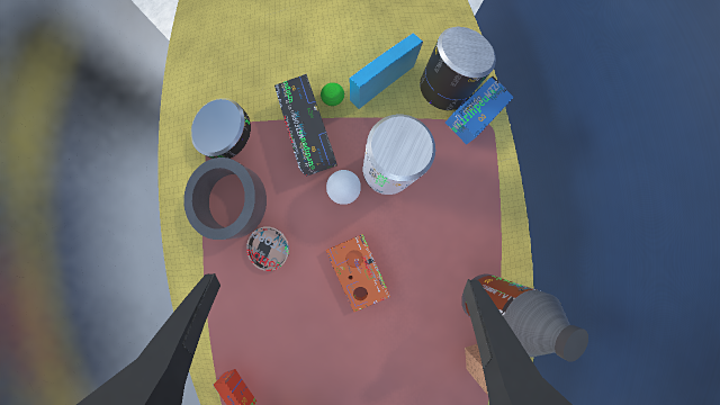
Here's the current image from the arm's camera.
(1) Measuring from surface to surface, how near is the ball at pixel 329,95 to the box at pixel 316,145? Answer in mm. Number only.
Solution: 9
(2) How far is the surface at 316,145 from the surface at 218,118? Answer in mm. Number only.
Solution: 148
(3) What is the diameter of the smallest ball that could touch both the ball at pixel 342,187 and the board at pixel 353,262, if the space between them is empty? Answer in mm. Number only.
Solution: 42
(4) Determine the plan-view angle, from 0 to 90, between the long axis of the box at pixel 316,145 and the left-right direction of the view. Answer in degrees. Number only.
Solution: 71
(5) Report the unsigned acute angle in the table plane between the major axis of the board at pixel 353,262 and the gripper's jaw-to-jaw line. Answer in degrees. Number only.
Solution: 66
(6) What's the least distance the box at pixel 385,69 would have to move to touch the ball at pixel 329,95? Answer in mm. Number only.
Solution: 8
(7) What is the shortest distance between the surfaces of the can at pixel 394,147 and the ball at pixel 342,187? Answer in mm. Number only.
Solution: 9
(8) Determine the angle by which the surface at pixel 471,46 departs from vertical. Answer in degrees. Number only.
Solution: 90
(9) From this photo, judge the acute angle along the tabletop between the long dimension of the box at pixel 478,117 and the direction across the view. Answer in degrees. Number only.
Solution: 44
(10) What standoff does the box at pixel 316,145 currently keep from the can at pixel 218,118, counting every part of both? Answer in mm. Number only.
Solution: 53
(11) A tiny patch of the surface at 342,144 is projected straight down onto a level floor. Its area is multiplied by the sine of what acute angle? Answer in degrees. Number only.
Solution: 90
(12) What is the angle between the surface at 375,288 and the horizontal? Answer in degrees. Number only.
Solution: 0
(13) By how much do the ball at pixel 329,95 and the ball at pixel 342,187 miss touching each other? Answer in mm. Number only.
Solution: 92
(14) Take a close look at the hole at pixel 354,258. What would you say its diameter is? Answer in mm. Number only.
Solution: 22
